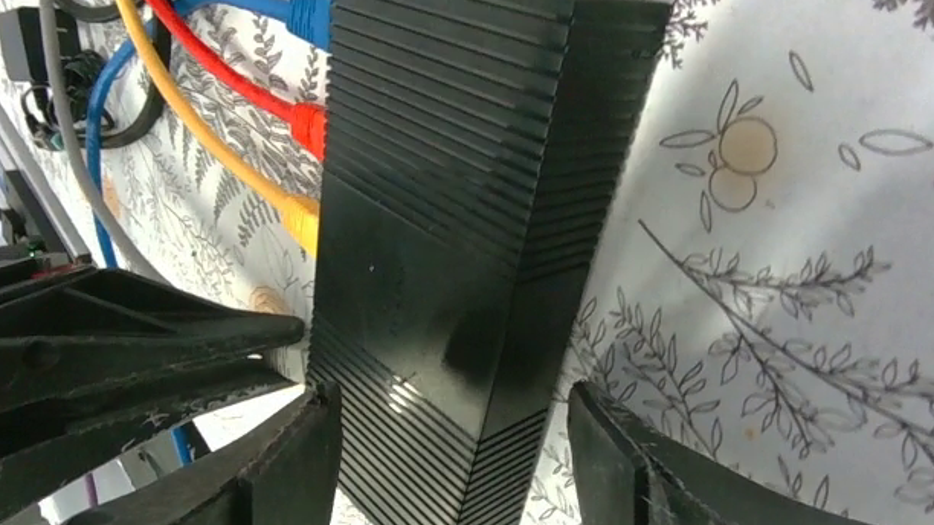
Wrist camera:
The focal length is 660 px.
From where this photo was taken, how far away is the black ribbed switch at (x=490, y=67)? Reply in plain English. The black ribbed switch has a depth from the camera of 4.5 inches.
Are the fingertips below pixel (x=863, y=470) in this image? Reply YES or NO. NO.
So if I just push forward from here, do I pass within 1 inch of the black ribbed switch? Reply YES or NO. NO
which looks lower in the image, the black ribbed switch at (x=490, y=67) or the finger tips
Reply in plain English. In the image, the finger tips appear lower than the black ribbed switch at (x=490, y=67).
